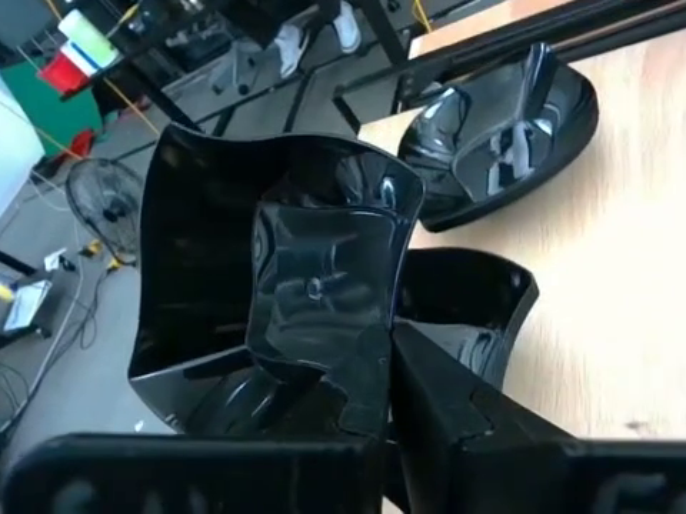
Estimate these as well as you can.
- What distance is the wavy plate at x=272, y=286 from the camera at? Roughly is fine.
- 0.14 metres.
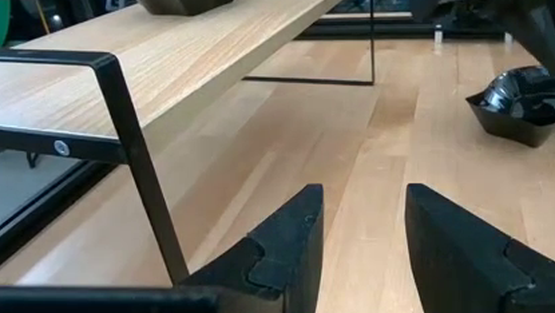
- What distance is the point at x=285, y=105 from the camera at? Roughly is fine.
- 0.54 metres.
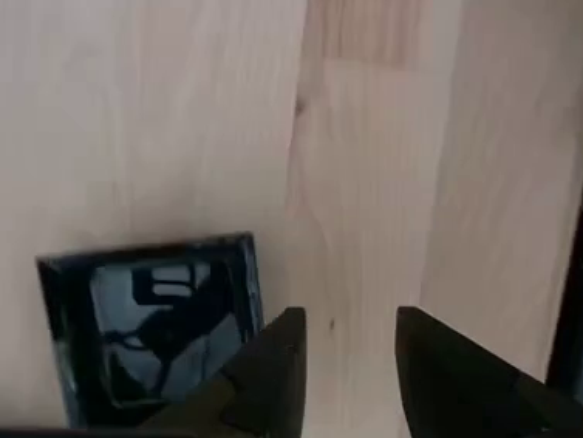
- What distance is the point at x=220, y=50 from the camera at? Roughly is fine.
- 0.15 metres.
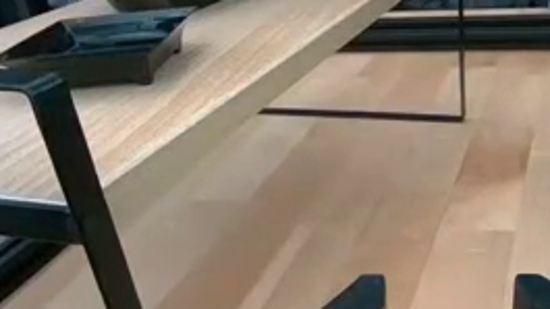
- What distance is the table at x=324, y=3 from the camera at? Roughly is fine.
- 0.36 metres.
